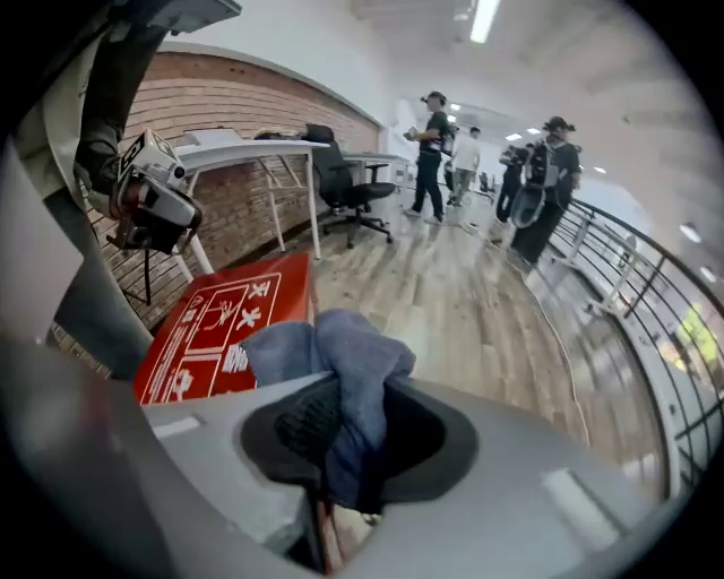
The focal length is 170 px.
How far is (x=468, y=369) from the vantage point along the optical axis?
643mm

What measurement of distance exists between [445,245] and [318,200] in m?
1.46

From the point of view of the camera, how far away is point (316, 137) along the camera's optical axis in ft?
3.89

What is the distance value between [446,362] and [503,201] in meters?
3.68

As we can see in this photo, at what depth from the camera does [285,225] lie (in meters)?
1.45

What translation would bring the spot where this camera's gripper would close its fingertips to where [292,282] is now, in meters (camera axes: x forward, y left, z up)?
(0.069, 0.069, 0.058)

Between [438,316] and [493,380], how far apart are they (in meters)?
0.42

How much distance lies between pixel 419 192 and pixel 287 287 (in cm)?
259.9

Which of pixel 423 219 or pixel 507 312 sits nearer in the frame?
pixel 507 312

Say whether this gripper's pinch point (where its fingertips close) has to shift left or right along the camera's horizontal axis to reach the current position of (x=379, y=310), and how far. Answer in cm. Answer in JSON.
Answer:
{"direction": "right", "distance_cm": 9.5}

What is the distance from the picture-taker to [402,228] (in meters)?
1.84

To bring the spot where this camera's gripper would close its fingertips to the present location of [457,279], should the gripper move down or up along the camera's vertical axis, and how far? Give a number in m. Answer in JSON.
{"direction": "up", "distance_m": 0.105}

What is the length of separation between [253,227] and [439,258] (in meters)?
1.51

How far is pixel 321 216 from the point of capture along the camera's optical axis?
193.4 centimetres

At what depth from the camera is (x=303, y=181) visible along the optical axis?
1.45 meters

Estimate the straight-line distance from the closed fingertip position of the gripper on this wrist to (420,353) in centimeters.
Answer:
69.9

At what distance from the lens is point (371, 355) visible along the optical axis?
0.314 feet

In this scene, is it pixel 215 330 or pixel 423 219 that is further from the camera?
pixel 423 219

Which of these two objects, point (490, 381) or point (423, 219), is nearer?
point (490, 381)

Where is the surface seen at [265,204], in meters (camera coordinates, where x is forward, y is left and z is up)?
(1.163, 0.771, 0.655)

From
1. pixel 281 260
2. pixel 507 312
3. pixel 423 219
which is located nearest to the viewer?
pixel 281 260

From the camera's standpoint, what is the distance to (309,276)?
0.18 m

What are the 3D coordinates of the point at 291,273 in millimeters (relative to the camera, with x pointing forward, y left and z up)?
(189, 83, 16)

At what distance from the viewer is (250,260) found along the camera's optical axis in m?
1.18

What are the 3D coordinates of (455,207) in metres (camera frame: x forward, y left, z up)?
(3.162, -1.949, 1.683)

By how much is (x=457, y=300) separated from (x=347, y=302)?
677mm

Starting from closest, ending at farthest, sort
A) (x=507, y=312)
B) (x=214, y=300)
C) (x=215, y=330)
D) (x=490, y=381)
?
1. (x=215, y=330)
2. (x=214, y=300)
3. (x=490, y=381)
4. (x=507, y=312)
